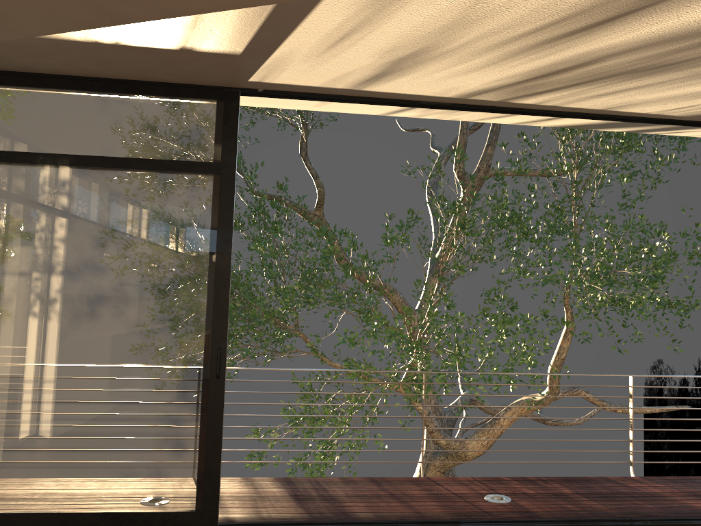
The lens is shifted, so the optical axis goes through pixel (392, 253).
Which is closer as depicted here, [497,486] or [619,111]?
[619,111]

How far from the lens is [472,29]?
7.12 ft

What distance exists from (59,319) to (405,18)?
2.51 meters

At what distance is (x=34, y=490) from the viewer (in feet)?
10.6

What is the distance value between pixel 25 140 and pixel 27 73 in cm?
38

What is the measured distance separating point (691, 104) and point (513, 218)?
16.4 feet

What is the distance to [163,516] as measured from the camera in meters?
3.28

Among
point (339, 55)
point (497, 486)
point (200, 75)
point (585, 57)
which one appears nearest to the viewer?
point (585, 57)

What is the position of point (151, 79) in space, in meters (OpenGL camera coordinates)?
(-1.35, 0.98, -3.39)

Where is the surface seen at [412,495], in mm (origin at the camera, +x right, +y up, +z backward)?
(128, -1602, -4014)

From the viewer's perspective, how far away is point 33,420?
3.25 m

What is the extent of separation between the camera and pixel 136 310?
3356 millimetres

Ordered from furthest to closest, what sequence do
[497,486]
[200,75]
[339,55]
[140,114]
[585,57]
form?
[497,486], [140,114], [200,75], [339,55], [585,57]

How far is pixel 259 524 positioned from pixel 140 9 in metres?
2.71

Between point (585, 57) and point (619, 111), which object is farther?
point (619, 111)

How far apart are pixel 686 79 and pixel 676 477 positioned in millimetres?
3248

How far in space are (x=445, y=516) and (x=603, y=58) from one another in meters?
2.70

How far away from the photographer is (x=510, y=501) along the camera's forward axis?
3.95 metres

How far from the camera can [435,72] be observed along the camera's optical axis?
2.87 m

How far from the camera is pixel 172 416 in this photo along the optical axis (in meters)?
3.33

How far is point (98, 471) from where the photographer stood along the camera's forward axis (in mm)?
3268

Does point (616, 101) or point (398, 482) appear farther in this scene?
point (398, 482)

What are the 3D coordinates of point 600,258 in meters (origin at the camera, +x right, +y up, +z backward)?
(2.29, -0.05, -6.70)
